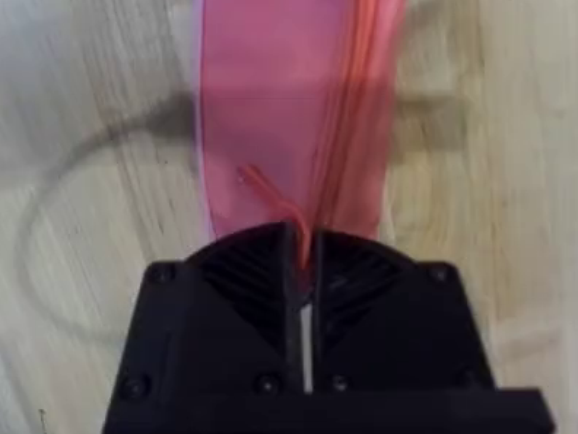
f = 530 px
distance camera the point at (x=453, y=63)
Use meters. The point at (x=453, y=63) is at a depth of 0.277 meters.
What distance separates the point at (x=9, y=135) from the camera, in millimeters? Along the camera's viewing axis, the point at (x=9, y=135) is 266 millimeters out.
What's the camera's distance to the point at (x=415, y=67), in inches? The depth of the point at (x=415, y=67) is 10.8 inches.
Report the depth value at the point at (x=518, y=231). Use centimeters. The point at (x=518, y=231) is at a depth of 30.6 centimeters.
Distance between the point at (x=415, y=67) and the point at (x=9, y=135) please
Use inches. Taking depth into account, the point at (x=415, y=67) and the point at (x=9, y=135) are 8.2 inches apart.
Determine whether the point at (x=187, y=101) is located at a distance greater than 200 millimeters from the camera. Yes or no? yes
